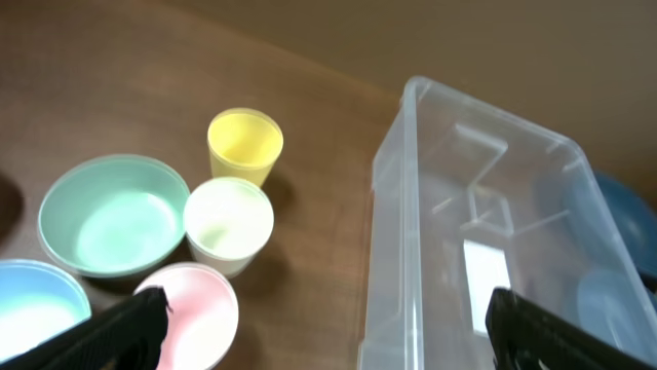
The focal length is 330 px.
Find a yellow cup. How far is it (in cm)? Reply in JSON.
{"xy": [244, 135], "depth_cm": 38.3}
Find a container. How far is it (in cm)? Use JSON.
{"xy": [477, 174], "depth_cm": 51.6}
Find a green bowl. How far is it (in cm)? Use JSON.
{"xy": [113, 206], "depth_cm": 34.1}
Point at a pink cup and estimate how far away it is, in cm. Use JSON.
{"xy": [203, 313], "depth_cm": 30.2}
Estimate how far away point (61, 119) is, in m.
0.38
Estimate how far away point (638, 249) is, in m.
0.59
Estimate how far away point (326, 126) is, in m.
0.52
